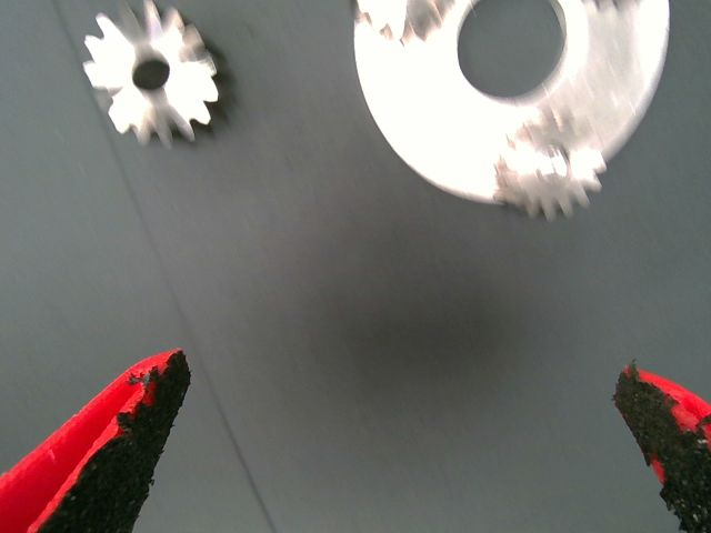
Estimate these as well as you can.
From the camera's point of view, which is nearer: the silver disc plate seen at (439,156) or the surface at (623,379)?
surface at (623,379)
Looking at this photo, what's the depth of the loose spur gear seen at (151,76) in centimetres? Just the number.
17.4
Check whether the distance from the camera to the surface at (550,343) is below 19cm.
no
